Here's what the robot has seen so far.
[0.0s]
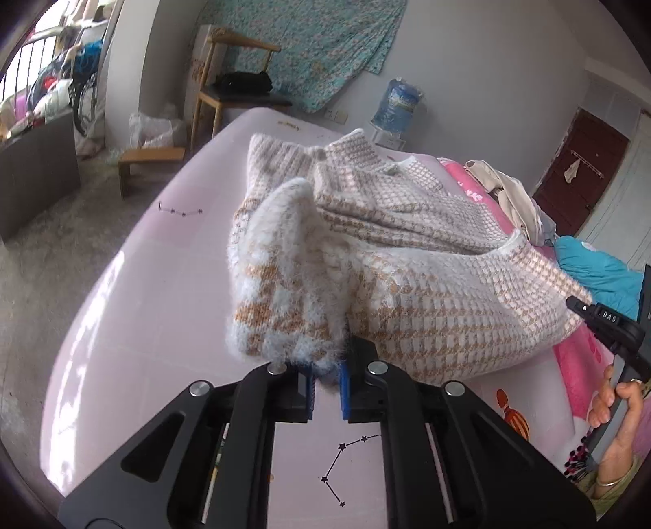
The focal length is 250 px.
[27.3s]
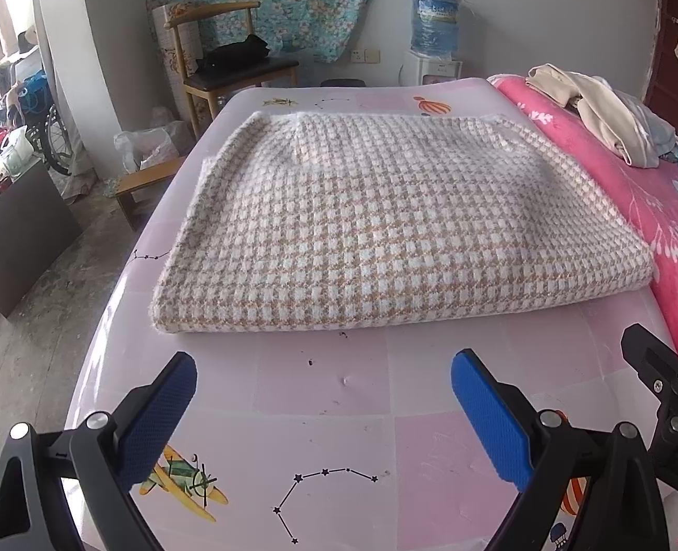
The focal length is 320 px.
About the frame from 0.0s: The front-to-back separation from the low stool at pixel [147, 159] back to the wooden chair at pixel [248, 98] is 15.8 centimeters.
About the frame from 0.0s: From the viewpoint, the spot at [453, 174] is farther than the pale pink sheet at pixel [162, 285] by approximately 49.2 centimeters.
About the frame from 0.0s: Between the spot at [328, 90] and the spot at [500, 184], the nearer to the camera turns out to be the spot at [500, 184].
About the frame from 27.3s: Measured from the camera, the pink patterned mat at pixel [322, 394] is 20.6 centimeters away.
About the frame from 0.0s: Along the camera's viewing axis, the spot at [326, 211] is 25.9 centimeters out.
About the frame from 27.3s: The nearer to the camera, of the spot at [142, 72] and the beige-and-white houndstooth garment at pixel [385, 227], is the beige-and-white houndstooth garment at pixel [385, 227].
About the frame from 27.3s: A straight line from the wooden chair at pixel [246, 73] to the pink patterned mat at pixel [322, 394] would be 112.9 centimeters long.
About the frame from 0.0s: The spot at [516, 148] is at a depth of 174.2 centimeters.
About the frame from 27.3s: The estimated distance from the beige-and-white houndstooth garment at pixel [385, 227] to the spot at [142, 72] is 164.0 centimeters.
